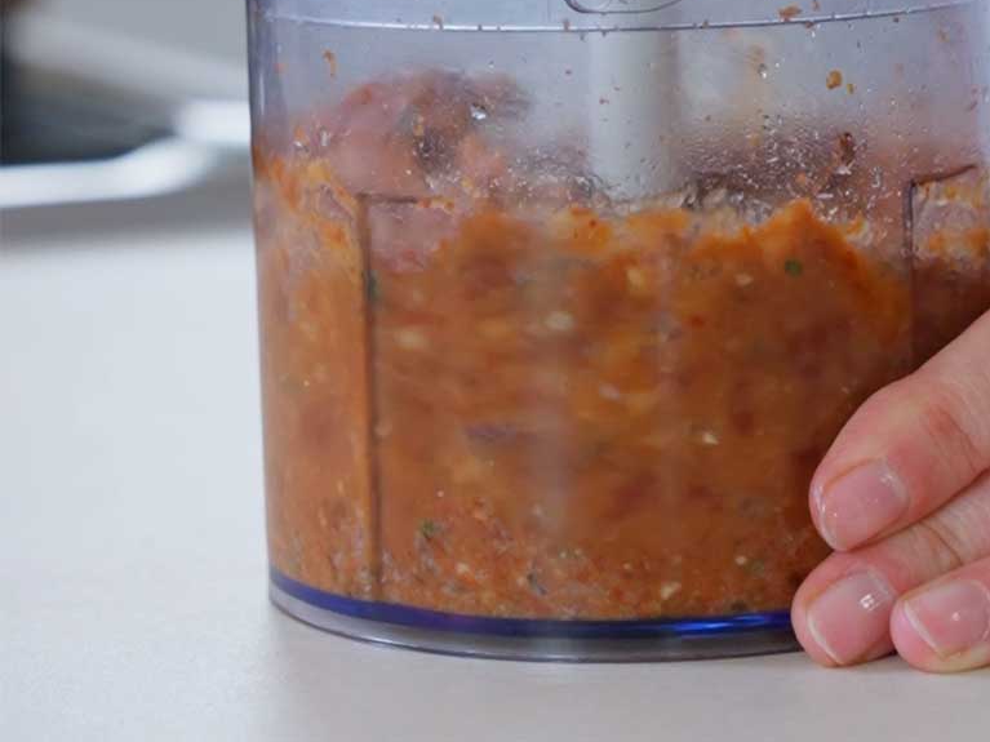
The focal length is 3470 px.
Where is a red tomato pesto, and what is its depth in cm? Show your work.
Pixel: (565, 364)
Endpoints: (266, 359), (973, 318)
Span in the image = sqrt((973 - 266)**2 + (359 - 318)**2) = 708 px
Real span ~ 10.6 cm
Distance from the camera = focal length * real span / span in the image = 3470 * 10.6 / 708 = 52.0 cm
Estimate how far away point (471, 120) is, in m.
0.517
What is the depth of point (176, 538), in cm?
59.3
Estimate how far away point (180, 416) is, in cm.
68.8
